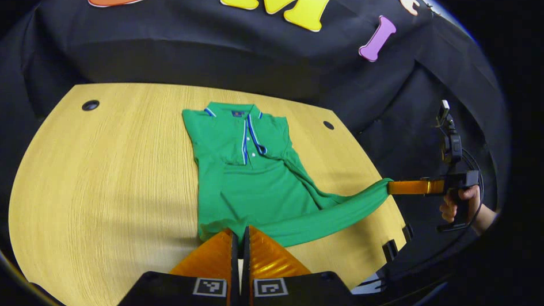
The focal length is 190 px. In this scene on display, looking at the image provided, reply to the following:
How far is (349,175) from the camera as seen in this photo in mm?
537

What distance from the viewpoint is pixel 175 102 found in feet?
1.505

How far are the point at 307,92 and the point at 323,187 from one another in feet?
1.540

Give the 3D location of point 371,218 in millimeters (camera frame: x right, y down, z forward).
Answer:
(292, 206, 446)

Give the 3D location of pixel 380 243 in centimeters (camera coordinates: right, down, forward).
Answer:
(31.7, 27.9, 39.3)

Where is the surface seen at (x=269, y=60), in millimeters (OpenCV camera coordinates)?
(2, -346, 542)

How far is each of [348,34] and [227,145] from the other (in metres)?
0.625

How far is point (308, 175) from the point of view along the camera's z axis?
17.56 inches

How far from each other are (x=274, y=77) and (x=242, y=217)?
538mm

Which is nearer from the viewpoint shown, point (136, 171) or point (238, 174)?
point (136, 171)

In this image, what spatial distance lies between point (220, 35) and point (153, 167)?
0.449m

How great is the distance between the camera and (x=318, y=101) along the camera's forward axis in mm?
787

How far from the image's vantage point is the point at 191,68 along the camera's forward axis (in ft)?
1.586

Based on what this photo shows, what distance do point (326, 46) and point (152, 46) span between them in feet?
1.872

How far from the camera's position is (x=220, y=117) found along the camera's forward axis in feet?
1.585

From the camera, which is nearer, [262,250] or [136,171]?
[262,250]

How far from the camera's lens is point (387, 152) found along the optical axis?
94.5cm

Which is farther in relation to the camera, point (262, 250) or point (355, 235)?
point (355, 235)

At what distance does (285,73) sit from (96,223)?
706mm

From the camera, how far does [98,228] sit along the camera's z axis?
164mm

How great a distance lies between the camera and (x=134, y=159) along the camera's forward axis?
0.938 feet

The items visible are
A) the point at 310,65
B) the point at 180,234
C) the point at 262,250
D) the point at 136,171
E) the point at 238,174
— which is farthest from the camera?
the point at 310,65

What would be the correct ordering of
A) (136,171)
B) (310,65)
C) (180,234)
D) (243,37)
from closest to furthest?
(180,234)
(136,171)
(243,37)
(310,65)
